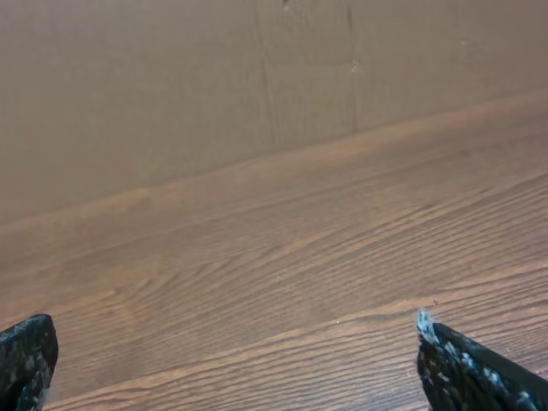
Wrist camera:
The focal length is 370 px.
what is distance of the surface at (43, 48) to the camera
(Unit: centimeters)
48.6 centimeters
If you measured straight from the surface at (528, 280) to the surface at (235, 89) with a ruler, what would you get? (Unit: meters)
0.446 meters
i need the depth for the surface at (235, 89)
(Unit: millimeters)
580 millimeters
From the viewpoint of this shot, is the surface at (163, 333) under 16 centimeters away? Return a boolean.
False
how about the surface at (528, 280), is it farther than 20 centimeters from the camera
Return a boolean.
True
